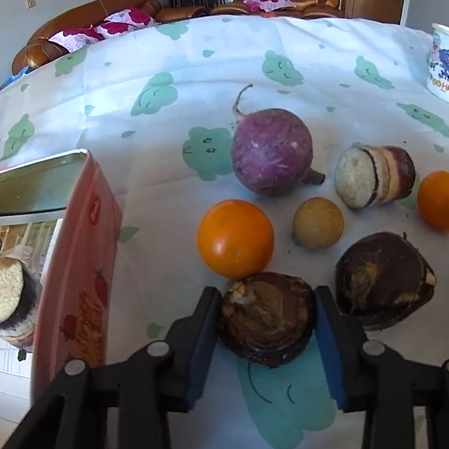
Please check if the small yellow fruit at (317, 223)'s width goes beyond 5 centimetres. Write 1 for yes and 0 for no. 0
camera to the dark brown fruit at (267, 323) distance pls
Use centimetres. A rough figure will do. 10 centimetres
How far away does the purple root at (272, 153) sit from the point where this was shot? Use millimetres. 141 millimetres
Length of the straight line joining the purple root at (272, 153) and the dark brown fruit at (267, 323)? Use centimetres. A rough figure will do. 8 centimetres
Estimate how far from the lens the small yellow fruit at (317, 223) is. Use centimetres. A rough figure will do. 14 centimetres
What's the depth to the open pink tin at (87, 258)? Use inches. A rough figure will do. 4 inches
